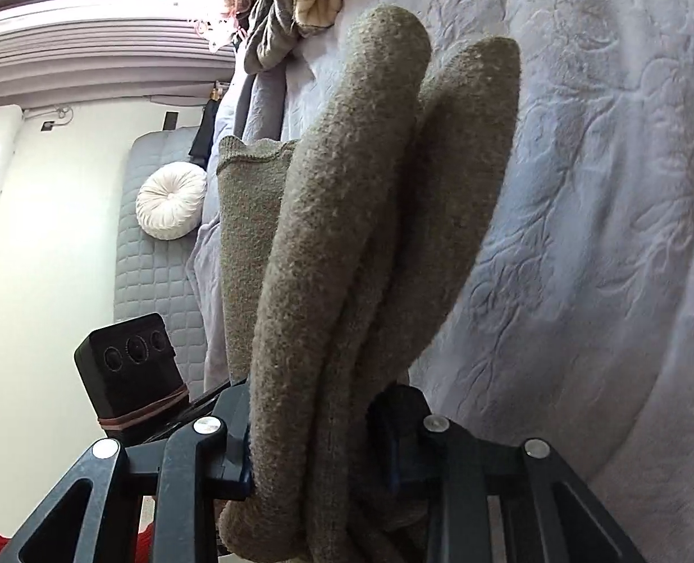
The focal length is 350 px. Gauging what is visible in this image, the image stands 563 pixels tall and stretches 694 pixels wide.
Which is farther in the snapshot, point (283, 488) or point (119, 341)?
point (119, 341)

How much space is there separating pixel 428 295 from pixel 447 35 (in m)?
0.227

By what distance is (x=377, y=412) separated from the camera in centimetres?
8.8

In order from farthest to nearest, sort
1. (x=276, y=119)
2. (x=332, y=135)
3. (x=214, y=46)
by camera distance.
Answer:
(x=214, y=46) → (x=276, y=119) → (x=332, y=135)

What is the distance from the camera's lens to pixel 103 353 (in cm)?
19.0

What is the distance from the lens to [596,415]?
120 mm

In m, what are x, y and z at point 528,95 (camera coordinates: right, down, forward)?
(0.102, -0.101, 0.152)

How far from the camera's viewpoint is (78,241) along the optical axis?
1.422 meters

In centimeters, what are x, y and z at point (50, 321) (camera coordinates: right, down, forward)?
(-148.6, 21.5, 126.6)

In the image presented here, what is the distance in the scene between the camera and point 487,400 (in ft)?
0.616

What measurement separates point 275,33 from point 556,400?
58.3 centimetres

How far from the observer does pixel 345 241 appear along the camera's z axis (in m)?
0.064

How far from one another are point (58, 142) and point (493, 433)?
243.1 centimetres

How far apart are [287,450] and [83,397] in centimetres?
184.3

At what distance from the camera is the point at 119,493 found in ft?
0.180

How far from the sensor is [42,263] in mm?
1298

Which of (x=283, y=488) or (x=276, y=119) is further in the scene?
(x=276, y=119)

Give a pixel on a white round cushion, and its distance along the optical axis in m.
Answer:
[170, 202], 1.314 m
